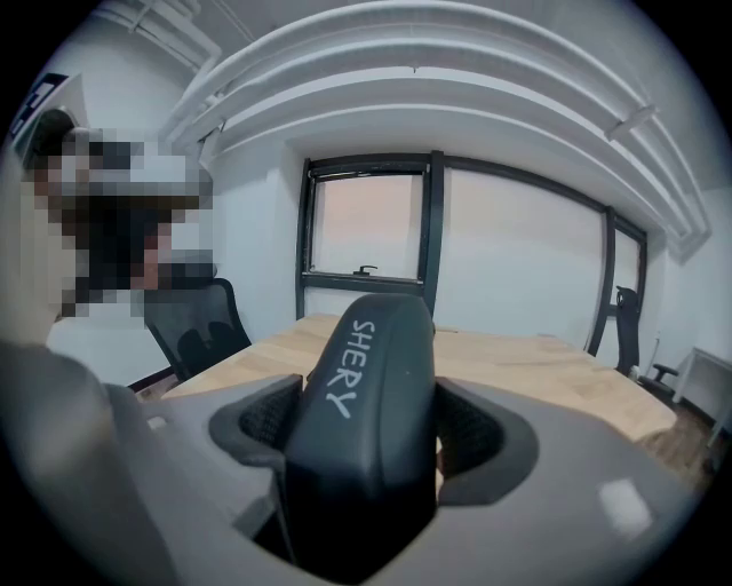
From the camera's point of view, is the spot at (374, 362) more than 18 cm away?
No
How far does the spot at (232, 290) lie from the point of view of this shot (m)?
Close to 0.863 m.
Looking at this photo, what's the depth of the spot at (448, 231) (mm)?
I'd say 1042 mm.
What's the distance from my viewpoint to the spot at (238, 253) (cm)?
Roughly 103.7 cm from the viewpoint.
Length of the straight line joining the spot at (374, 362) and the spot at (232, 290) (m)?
The distance is about 1.116 m.
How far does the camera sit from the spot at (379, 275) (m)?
1.201 m from the camera.
